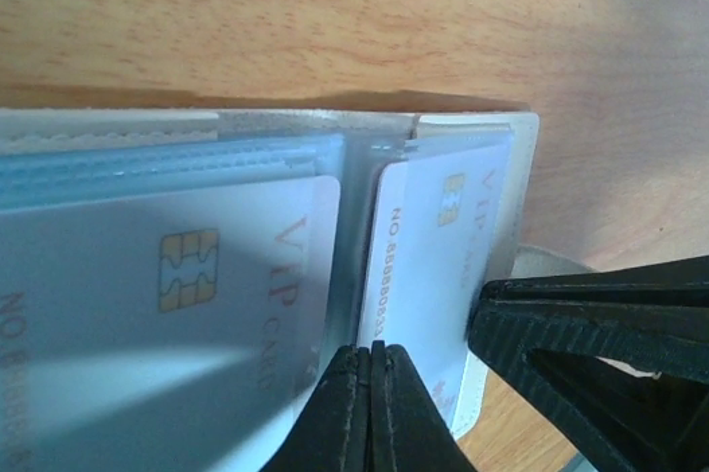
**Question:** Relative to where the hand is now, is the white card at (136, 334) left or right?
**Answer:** left

